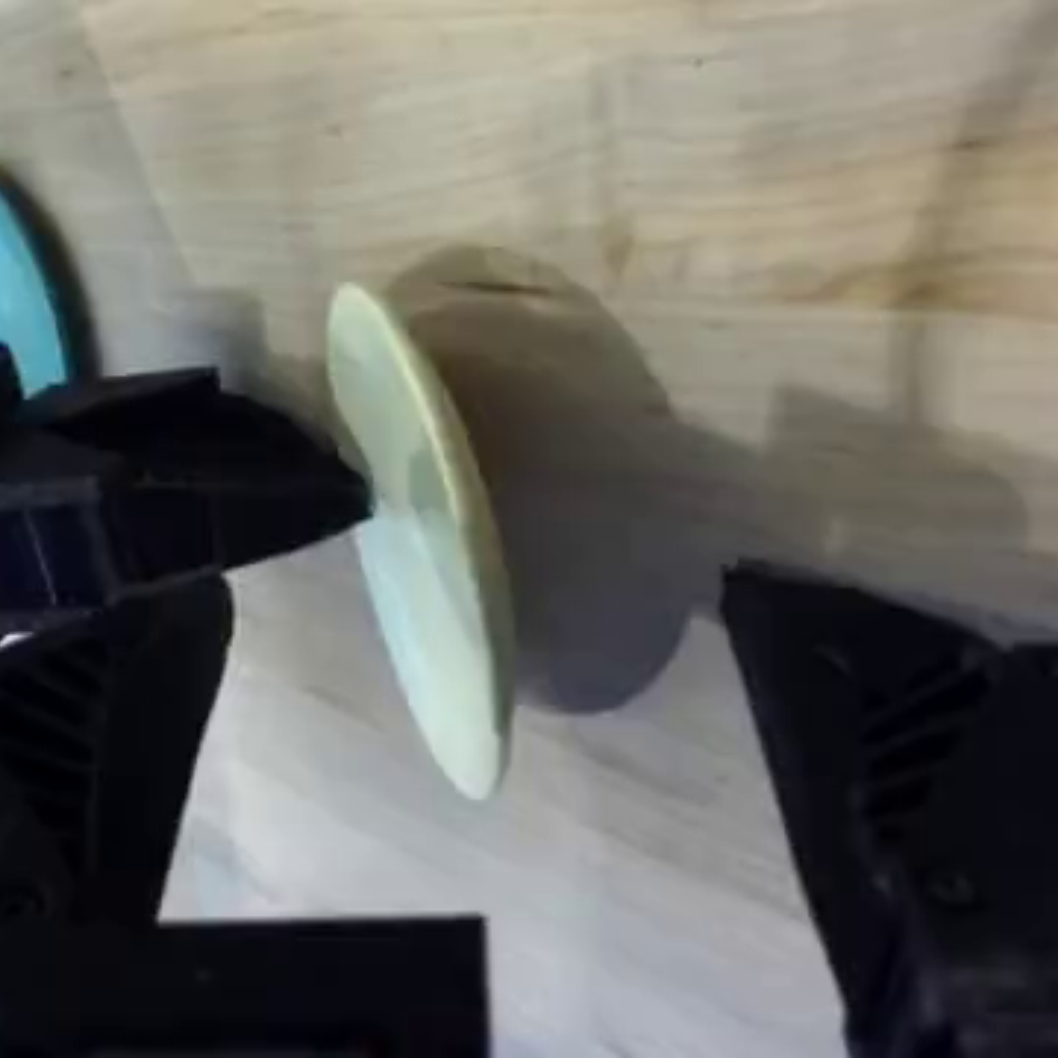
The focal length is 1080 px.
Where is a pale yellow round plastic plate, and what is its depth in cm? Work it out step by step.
Location: (427, 539)
Opposite edges: (354, 286), (497, 787)
Apparent size = √((497 − 354)² + (787 − 286)²) = 521 px
Real size ≈ 10.4 cm
Distance = focal length × real size ÷ apparent size = 1080 × 10.4 ÷ 521 = 21.6 cm
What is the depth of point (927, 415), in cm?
17.8
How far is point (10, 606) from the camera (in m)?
0.25
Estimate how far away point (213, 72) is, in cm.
27.3
